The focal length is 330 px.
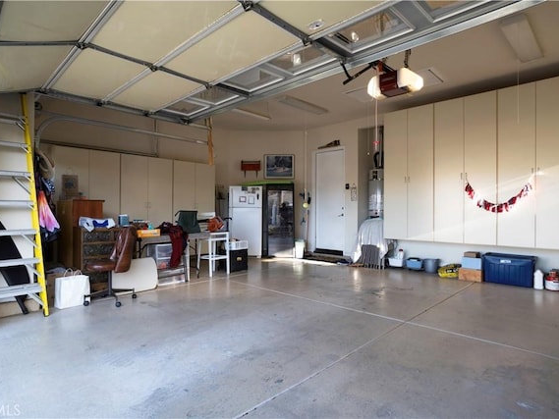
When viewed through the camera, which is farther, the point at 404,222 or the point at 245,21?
the point at 404,222

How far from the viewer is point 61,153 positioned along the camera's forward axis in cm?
532

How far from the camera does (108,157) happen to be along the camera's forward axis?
19.3 feet

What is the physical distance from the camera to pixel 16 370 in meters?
2.38

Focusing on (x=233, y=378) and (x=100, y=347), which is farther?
(x=100, y=347)

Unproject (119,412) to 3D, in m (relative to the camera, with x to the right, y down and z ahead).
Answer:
(-0.93, 1.18, 1.90)

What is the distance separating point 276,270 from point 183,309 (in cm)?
270

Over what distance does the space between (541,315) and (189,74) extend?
458 cm

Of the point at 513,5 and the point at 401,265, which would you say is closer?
the point at 513,5

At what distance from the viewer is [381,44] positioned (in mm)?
2937

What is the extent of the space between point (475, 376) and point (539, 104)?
14.7 feet

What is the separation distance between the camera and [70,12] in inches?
82.8

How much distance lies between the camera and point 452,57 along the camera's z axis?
14.6ft

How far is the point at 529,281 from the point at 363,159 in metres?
3.93

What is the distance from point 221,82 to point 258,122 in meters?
4.01

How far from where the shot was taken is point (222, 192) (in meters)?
8.36

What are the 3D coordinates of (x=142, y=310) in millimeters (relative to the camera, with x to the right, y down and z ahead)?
(-1575, 1167, 3787)

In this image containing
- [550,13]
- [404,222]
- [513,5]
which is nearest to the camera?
[513,5]

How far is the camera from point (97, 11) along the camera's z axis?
2.15m

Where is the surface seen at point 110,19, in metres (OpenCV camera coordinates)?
(-1.17, -1.32, 2.27)

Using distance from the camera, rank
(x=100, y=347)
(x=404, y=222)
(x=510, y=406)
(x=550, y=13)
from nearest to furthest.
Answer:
(x=510, y=406)
(x=100, y=347)
(x=550, y=13)
(x=404, y=222)

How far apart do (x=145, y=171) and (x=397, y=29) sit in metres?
5.17

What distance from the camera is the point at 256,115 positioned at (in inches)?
269
